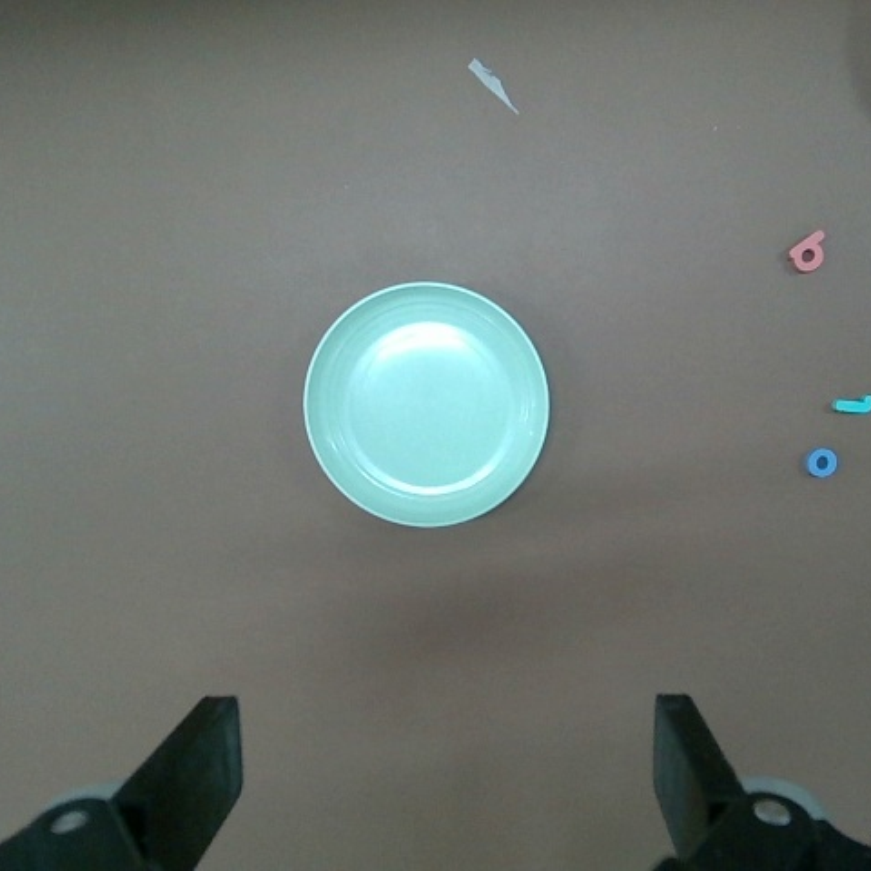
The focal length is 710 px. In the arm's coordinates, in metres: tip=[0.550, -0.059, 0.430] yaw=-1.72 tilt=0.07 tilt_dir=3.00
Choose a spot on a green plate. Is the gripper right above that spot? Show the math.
Green plate: at (429, 407)
Where the gripper would land: (481, 436)
Error right in the image ≈ -0.043 m
Error up in the image ≈ 0.025 m
Image right, in the arm's axes = (cos(yaw), sin(yaw)) = (cos(-1.72), sin(-1.72)) = (-0.149, -0.989)
Image up, in the arm's axes = (-sin(yaw), cos(yaw)) = (0.989, -0.149)
Move = error right × image right + error up × image up = -0.043 × (-0.149, -0.989) + 0.025 × (0.989, -0.149) = (0.031, 0.039) m
New position = tip + move = (0.550, -0.059) + (0.031, 0.039) = (0.581, -0.020) m
Distance to move = √(0.031² + 0.039²) = 0.050 m
Lined up (within 0.02 m)? 0.050 ≥ 0.02, so no
